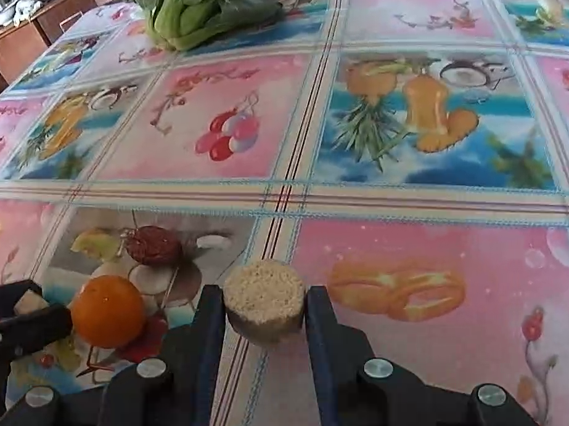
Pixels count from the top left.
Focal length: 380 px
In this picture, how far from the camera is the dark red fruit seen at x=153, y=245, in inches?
6.5 in.
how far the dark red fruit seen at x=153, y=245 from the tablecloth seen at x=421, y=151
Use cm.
Looks like 13.6 cm.
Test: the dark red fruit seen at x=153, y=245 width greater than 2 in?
no
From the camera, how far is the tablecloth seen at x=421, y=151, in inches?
Roughly 6.9 in.
